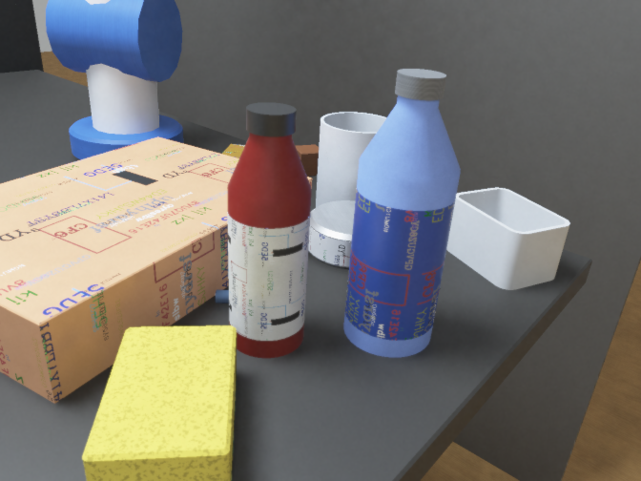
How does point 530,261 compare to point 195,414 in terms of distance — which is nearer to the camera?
point 195,414

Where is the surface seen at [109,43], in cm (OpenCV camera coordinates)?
(-23.9, -22.3, 64.3)

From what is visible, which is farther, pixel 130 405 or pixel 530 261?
pixel 530 261

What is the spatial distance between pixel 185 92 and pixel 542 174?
0.866 meters

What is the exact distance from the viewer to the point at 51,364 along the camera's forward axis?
0.331 meters

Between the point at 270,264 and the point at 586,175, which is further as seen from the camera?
the point at 586,175

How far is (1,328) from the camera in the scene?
341 millimetres

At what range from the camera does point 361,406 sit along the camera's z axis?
35.5 centimetres

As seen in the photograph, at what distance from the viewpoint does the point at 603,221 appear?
82.2 centimetres

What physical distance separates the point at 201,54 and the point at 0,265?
1.009m

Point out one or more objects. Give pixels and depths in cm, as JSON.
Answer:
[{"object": "bottle", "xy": [268, 236], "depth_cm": 34.8}, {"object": "box", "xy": [72, 260], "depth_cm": 38.0}, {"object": "bin", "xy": [503, 244], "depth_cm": 48.1}]

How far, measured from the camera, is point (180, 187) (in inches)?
19.83

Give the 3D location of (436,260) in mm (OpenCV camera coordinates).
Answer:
(77, 13, 373)

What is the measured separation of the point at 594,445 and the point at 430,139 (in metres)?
1.082

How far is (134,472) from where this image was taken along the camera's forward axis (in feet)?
0.884

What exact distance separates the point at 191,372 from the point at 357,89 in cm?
80.8

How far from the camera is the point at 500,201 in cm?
56.3

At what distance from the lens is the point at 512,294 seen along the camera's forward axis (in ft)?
1.594
